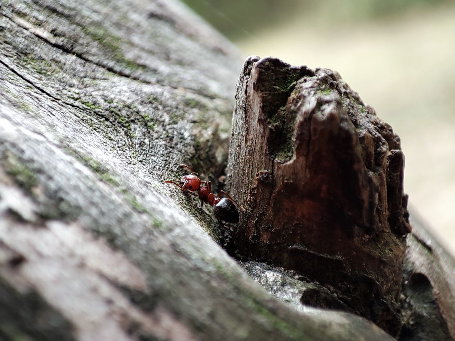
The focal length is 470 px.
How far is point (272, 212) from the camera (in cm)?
2.9
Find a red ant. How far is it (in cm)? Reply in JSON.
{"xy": [209, 198], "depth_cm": 3.3}
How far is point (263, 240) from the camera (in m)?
0.029
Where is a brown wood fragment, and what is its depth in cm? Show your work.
Location: (319, 184)
Opposite edges: (258, 57), (390, 332)
Apparent size = sqrt((390 - 258)**2 + (332 - 57)**2) = 305 px
Actual size ~ 1.8 cm
Depth = focal length * actual size / apparent size = 470 * 1.8 / 305 = 2.8 cm
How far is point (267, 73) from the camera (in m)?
0.027
